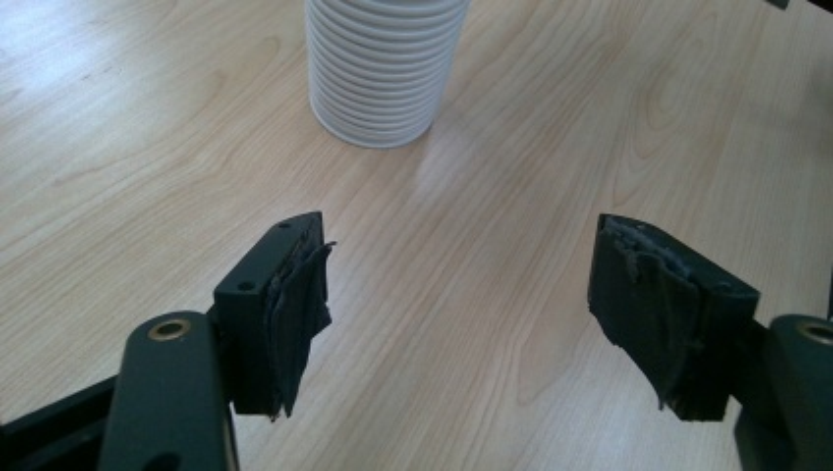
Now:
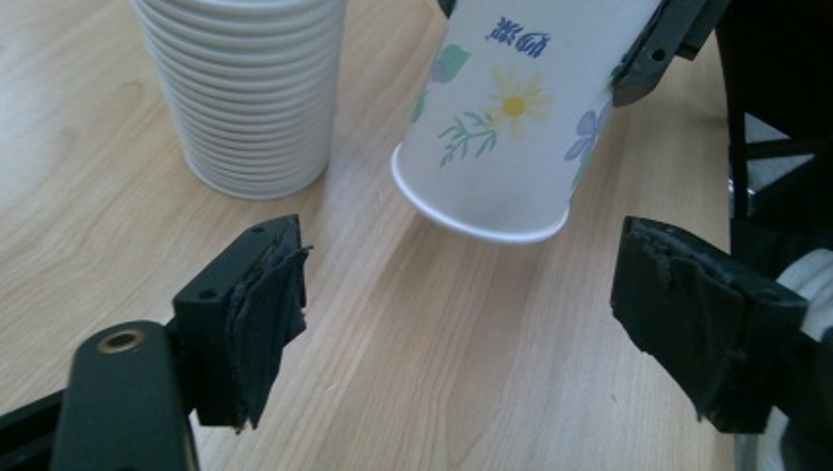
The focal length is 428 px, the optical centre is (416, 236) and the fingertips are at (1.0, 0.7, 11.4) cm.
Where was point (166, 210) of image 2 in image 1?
[291, 146]
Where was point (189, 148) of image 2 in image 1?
[316, 101]
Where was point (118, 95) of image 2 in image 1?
[260, 47]
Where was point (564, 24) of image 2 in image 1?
out of view
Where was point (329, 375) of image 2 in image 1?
[417, 306]
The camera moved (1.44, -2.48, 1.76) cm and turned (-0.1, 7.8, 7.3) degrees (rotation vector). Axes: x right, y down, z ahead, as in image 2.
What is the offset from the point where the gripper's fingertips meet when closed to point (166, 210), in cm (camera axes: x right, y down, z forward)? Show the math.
Match in image 1: (291, 146)
Lens distortion: small
Corrected for the turn = (291, 146) rotated by (0.1, -7.8, -7.3) degrees = (213, 162)
Parallax in y = 162 - 210 = -48 px
Pixels from centre = 162 - 236 = -74 px
Depth = (focal length * move down - pixels from centre * move ahead) / parallax = (428 * (-2.48) - (-74) * 1.76) / (-48) = (-1061.44 - (-130.24)) / (-48) = -931.2 / (-48) = 19.4 cm
Right of the camera ~ -11.5 cm
Down from the camera ~ -1.1 cm
Offset = (right, down, depth) - fingertips = (-11.5, -1.1, 19.4) - (1.0, 0.7, 11.4) = (-12.5, -1.8, 8.0) cm
Between the fingers? no
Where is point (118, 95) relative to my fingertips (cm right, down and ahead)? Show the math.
Match in image 1: (260, 47)
Lens distortion: small
Corrected for the turn = (260, 47) rotated by (0.1, -7.8, -7.3) degrees = (165, 60)
Parallax in x = 165 - 118 = 47 px
Pixels from centre = 165 - 416 = -251 px
Depth = (focal length * move right - pixels from centre * move ahead) / parallax = (428 * 1.44 - (-251) * 1.76) / 47 = (616.32 - (-441.76)) / 47 = 1058.08 / 47 = 22.5 cm
Right of the camera ~ -15.8 cm
Down from the camera ~ -7.5 cm
Offset = (right, down, depth) - fingertips = (-15.8, -7.5, 22.5) - (1.0, 0.7, 11.4) = (-16.8, -8.2, 11.1) cm
Between the fingers? no
